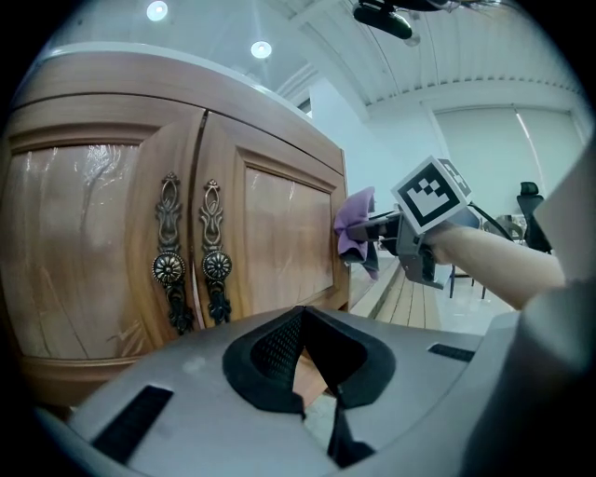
Q: What is the distance between the camera and pixel (x=209, y=157)?
A: 10.5 centimetres or so.
Q: What is the distance between the camera and pixel (x=426, y=293)?
A: 78.5 centimetres or so.
Q: What is the distance between the camera and pixel (x=333, y=262)?
A: 26.2 centimetres or so.
